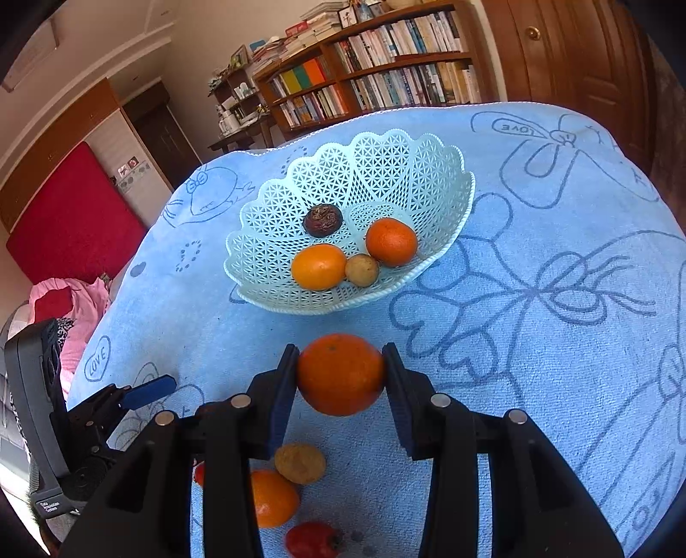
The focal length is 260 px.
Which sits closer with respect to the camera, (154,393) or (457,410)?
(457,410)

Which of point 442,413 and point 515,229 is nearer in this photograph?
point 442,413

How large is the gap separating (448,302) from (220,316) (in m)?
0.215

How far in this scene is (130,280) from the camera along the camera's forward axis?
33.2cm

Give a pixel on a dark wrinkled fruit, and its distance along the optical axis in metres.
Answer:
(323, 220), 0.245 metres

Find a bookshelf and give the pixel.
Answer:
(377, 82)

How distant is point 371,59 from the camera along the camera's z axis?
39.80 inches

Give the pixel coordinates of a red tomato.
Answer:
(311,540)

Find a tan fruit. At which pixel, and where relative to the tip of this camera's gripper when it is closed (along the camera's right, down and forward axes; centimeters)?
(299, 462), offset (-2.3, 6.0, -1.2)

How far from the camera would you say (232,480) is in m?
0.045

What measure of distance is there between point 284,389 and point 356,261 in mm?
123

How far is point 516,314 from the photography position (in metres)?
0.142

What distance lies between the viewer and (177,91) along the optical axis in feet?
9.137

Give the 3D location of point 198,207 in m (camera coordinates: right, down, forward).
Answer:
(-0.267, -0.143, 0.428)

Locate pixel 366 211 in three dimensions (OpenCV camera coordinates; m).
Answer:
(0.026, -0.072, 0.258)

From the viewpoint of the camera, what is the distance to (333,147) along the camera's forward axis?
269mm

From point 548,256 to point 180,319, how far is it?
382mm

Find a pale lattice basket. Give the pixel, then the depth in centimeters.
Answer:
(412, 172), 23.6 centimeters

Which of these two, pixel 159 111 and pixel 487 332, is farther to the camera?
pixel 159 111

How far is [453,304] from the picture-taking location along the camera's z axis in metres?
0.167

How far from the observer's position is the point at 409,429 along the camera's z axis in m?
0.068

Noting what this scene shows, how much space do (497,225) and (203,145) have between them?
16.244 ft
